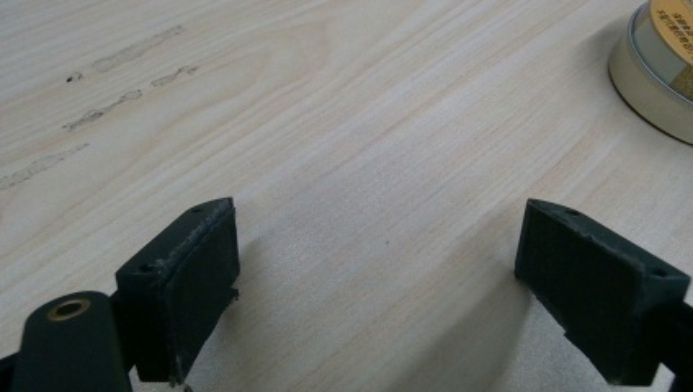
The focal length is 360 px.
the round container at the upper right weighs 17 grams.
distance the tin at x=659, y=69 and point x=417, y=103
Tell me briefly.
I'd say 0.081 meters.
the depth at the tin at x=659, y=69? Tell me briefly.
About 0.119 meters.
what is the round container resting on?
it's sitting on the pale wood-grain tabletop.
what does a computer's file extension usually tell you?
the type of file
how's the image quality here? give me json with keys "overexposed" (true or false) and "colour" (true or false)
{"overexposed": false, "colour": true}
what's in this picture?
two black gripper fingers are held open over a pale wood-grain surface, with part of a round metal tin at the upper right.
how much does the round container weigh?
17 grams
